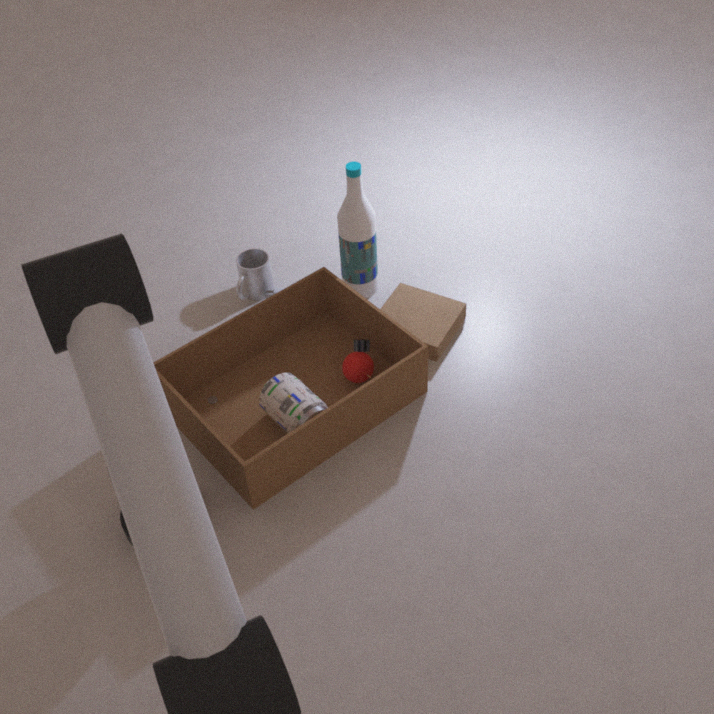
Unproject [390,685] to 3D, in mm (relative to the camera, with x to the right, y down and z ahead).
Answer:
(49, 472, 1286)

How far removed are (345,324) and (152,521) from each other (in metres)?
0.96

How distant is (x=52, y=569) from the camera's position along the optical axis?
1.45 m

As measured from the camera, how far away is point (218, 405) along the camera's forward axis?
167.4cm

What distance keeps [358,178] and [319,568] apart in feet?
2.37

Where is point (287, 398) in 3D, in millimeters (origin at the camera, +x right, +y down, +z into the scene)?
(-122, 73, 1569)

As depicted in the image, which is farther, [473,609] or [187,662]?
[473,609]

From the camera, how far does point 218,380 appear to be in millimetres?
1718

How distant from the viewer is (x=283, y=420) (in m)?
1.57

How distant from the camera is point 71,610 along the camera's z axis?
1.39 m

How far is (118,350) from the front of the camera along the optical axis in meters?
0.94

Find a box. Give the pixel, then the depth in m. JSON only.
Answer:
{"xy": [426, 316], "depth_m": 1.761}

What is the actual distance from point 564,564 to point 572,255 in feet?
2.52

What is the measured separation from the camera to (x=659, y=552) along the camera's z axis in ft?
4.65

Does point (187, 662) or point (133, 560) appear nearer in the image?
point (187, 662)

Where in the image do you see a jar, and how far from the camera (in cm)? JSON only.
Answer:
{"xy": [289, 401], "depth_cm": 156.5}

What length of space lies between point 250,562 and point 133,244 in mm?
898

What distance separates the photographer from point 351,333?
1.79m

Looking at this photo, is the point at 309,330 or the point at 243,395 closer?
the point at 243,395
